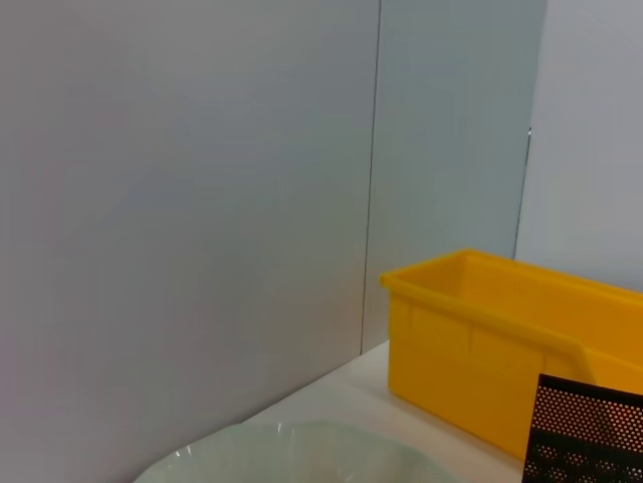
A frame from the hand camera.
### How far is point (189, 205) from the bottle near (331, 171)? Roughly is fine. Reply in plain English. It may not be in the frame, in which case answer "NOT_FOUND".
NOT_FOUND

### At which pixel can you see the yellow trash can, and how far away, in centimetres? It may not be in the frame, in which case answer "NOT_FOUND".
(482, 332), 49 cm

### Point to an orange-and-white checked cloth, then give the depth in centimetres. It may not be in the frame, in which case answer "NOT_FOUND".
NOT_FOUND

